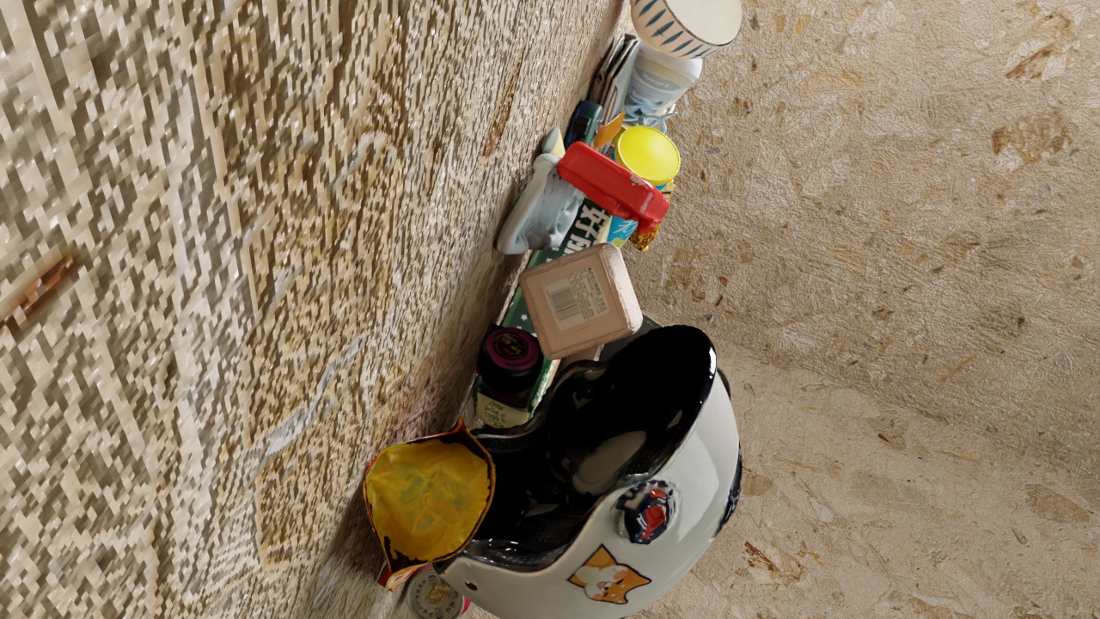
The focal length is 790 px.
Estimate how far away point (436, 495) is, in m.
0.509
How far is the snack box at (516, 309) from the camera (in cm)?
81.9
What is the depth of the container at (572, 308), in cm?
68.3
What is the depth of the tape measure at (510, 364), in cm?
68.9
